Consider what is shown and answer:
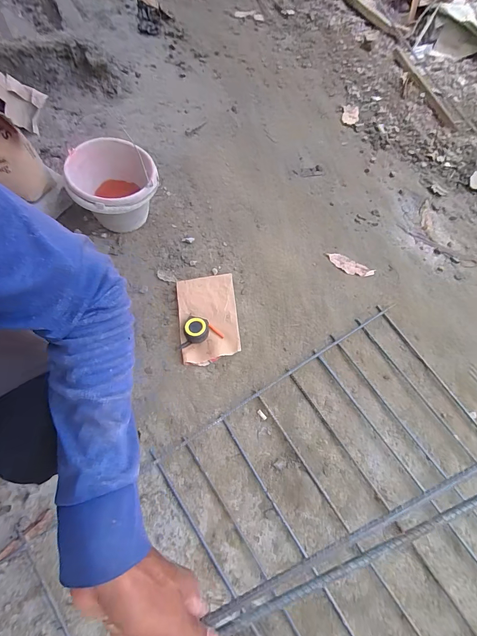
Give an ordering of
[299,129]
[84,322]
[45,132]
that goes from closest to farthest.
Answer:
1. [84,322]
2. [45,132]
3. [299,129]

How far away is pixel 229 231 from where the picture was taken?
1042 mm

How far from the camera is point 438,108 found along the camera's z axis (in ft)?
4.87

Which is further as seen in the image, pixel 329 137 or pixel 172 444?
pixel 329 137

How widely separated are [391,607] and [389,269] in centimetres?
90.6

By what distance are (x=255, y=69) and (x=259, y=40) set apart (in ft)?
0.79

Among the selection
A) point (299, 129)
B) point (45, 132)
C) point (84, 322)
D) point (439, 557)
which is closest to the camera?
point (84, 322)

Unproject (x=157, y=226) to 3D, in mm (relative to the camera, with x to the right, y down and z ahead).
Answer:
(-271, -301, 1029)

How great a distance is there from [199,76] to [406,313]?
1.33 m

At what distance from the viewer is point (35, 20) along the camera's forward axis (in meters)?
1.51

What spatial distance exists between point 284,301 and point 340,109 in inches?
41.91

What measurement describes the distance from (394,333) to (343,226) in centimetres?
42.9

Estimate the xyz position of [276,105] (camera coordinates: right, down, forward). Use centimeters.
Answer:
(16.7, -92.5, 137.9)

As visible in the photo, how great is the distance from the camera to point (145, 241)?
3.265 feet

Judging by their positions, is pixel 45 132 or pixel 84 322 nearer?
pixel 84 322

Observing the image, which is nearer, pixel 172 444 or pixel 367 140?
pixel 172 444

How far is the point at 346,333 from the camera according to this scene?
0.90 meters

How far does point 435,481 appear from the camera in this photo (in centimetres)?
72.9

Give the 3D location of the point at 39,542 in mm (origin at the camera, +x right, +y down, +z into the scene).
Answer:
(-417, 472, 613)

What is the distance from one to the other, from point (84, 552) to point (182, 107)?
1.50 meters

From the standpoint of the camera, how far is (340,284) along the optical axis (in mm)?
992

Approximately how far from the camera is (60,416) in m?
0.27

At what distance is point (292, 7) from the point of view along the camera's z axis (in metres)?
1.75
